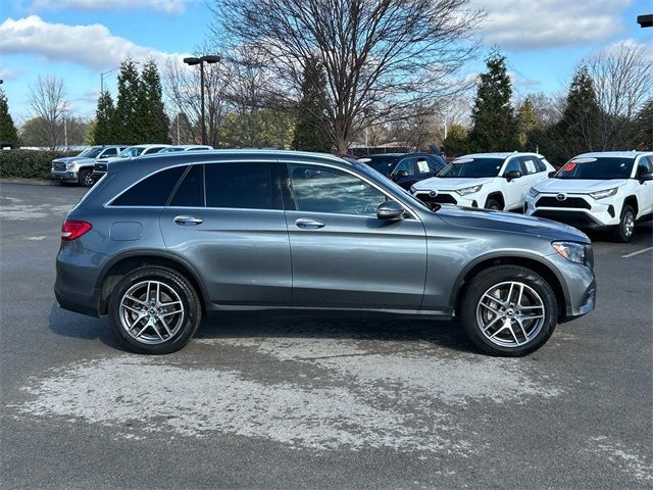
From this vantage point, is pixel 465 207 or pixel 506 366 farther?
pixel 465 207

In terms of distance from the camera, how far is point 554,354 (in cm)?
548

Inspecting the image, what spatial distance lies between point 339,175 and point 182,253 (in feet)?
4.94

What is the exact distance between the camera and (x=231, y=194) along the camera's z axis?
5.51 metres

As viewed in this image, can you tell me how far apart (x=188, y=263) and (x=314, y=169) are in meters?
1.35

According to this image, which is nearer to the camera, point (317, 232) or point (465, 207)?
point (317, 232)

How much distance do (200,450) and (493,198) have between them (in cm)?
1133

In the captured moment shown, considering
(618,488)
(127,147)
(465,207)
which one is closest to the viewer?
(618,488)

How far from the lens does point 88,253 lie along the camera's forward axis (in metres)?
5.42

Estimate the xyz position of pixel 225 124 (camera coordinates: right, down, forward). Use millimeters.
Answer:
(-5183, -6236, 32438)

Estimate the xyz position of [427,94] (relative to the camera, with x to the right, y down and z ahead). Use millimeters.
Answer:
(3488, -5223, 21828)

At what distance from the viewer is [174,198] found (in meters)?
5.51

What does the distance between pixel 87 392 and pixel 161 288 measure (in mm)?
1110

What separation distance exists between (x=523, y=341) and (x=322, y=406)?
2001 millimetres

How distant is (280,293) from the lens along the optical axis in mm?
5367

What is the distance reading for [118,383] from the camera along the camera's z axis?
4.84 meters

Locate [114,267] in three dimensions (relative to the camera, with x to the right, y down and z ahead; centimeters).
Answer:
(-184, 20, 546)

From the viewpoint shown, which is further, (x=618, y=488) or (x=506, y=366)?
(x=506, y=366)

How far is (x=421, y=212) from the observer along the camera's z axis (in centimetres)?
536

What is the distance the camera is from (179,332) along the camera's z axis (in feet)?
17.8

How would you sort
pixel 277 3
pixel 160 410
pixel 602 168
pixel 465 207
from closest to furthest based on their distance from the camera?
pixel 160 410
pixel 465 207
pixel 602 168
pixel 277 3

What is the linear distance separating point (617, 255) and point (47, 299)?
9.05 metres

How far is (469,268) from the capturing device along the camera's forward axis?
5301mm
